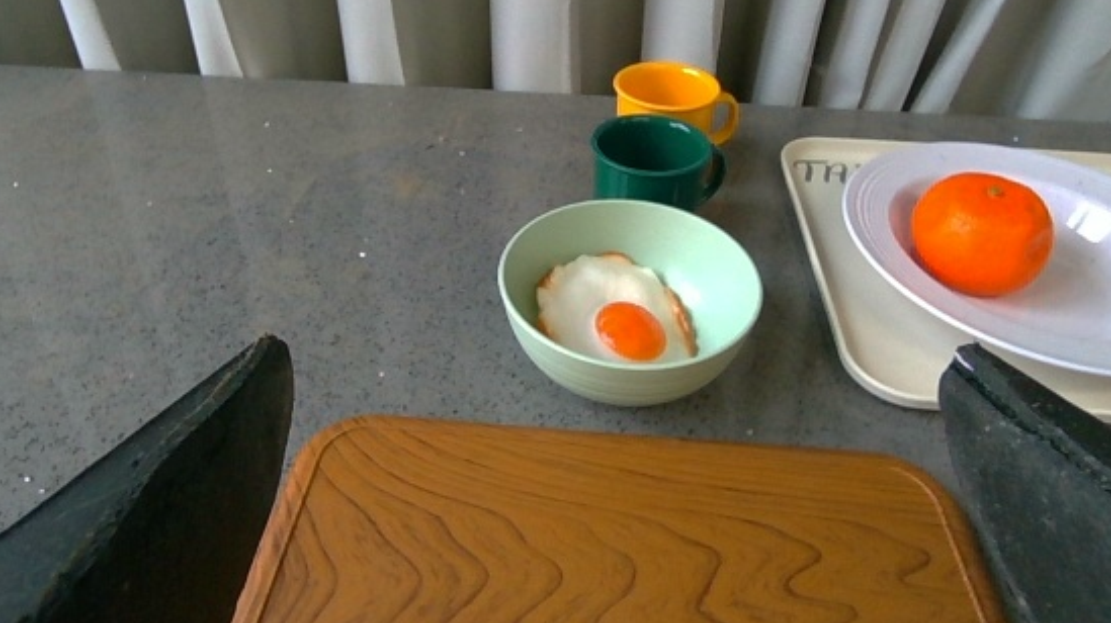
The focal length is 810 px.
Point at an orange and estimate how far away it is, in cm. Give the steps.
Position in the image: (980, 225)
Opposite edges: (982, 172), (982, 296)
Size in the image = 296 - 172 = 124 px
Actual size: about 7.1 cm
Depth = focal length * actual size / size in the image = 810 * 7.1 / 124 = 46.4 cm
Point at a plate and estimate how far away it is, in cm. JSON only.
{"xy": [1101, 314], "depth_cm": 45.6}
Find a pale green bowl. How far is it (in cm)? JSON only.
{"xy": [703, 263], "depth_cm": 43.9}
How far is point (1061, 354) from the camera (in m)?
0.419
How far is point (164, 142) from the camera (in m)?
0.625
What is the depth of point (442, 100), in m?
0.692
